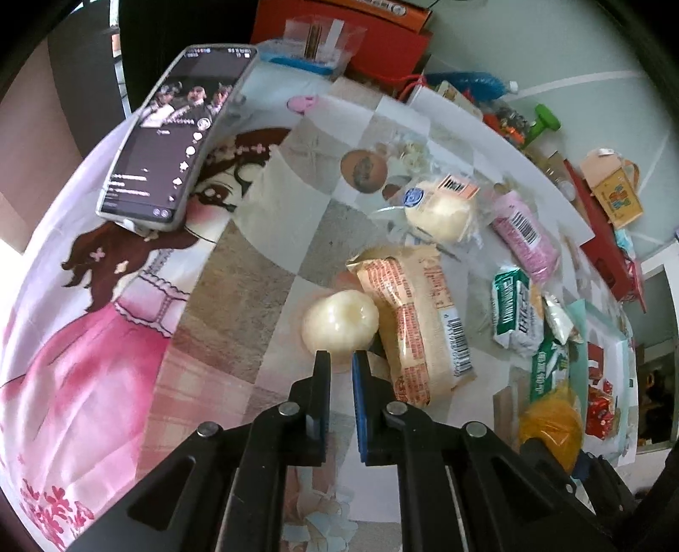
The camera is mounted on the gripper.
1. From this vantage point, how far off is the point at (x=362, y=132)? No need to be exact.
It's roughly 21 cm from the lens.
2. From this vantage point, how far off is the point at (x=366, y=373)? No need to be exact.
It's roughly 10 cm from the lens.
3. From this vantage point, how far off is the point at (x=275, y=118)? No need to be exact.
It's roughly 20 cm from the lens.
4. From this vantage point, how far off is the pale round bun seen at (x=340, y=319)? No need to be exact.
It's roughly 12 cm from the lens.
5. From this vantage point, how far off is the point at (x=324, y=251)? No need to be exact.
It's roughly 16 cm from the lens.
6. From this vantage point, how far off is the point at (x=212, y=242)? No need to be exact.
It's roughly 14 cm from the lens.
